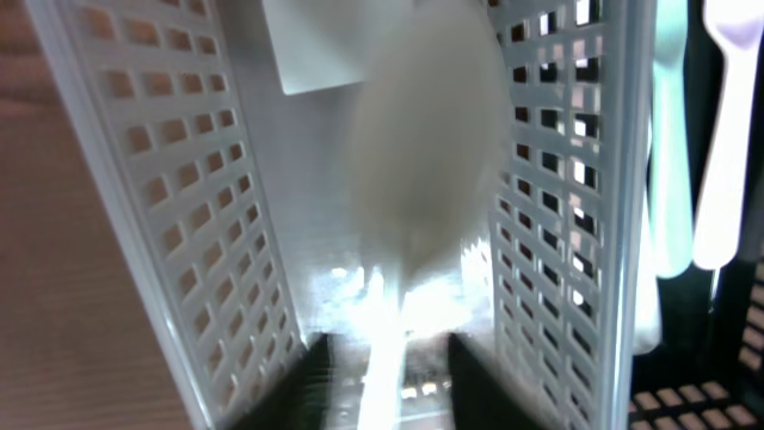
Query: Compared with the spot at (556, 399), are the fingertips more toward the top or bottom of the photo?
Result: The fingertips are nearer the top of the photo than the spot at (556, 399).
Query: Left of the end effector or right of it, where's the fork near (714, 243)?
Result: From what I can see, right.
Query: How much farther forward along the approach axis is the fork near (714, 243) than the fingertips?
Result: Around 10.2 cm forward.
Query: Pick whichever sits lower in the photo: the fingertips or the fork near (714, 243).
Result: The fingertips are lower in the photo.
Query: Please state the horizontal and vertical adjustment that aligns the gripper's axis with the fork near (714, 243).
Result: Move the gripper 17.1 cm right and 2.8 cm down.
